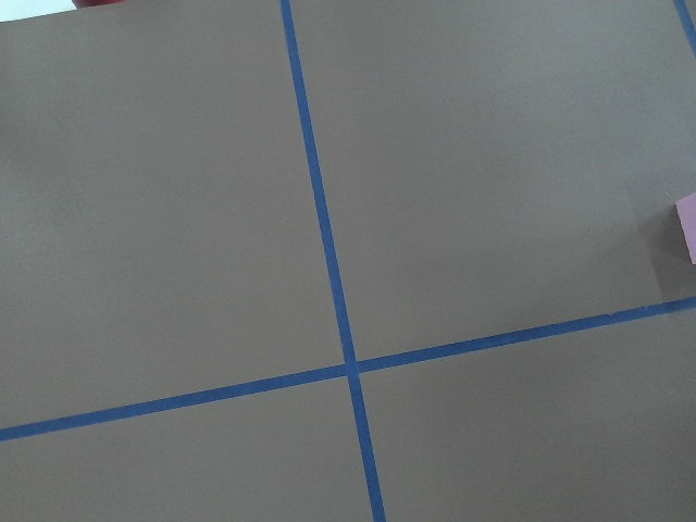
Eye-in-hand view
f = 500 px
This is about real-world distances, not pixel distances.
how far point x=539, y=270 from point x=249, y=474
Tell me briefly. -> I get 30.7cm.
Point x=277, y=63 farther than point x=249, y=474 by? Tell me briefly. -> Just about 7.5cm.
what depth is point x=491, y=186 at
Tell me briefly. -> About 47.0cm.
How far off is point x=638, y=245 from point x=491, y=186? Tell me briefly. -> I get 14.4cm.
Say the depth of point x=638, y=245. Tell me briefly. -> Depth: 46.0cm.
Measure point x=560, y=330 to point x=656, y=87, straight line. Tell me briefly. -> 26.2cm
